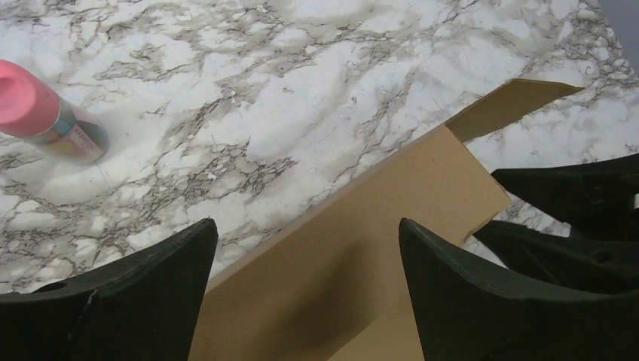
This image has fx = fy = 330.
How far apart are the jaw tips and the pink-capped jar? around 20.2 cm
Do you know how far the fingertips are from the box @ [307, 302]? around 4.8 cm
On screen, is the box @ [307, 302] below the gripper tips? yes
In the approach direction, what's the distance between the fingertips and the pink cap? around 9.0 cm
